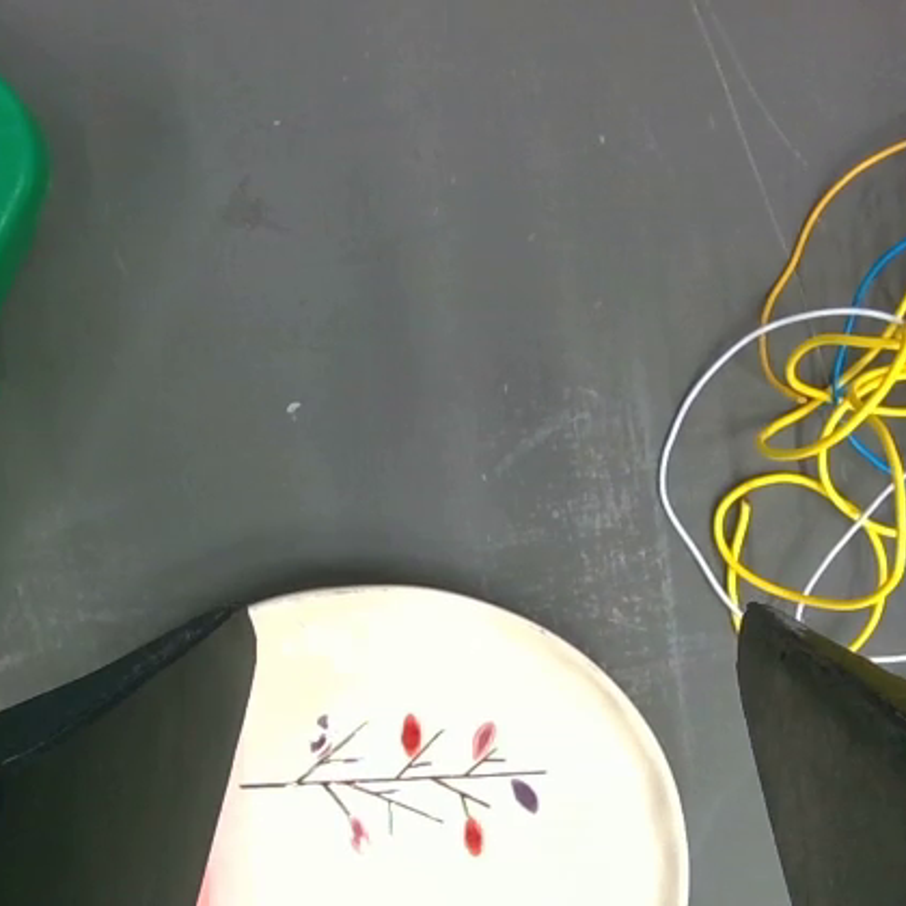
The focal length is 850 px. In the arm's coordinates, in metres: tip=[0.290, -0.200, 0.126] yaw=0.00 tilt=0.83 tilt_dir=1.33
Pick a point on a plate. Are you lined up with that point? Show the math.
Plate: at (451, 853)
Where the gripper would land if lowered vertically: (401, 558)
Error right in the picture ≈ 0.014 m
Error up in the picture ≈ -0.092 m
Picture right, in the arm's axes = (cos(yaw), sin(yaw)) = (cos(0.00), sin(0.00)) = (1.000, 0.000)
Picture up, in the arm's axes = (-sin(yaw), cos(yaw)) = (0.000, 1.000)
Move = error right * picture right + error up * picture up = 0.014 * (1.000, 0.000) + (-0.092) * (0.000, 1.000) = (0.014, -0.092) m
Target = tip + move = (0.290, -0.200) + (0.014, -0.092) = (0.304, -0.292) m
Length of the move = sqrt(0.014^2 + (-0.092)^2) = 0.093 m
Lined up (within 0.02 m)? 0.093 >= 0.02, so no
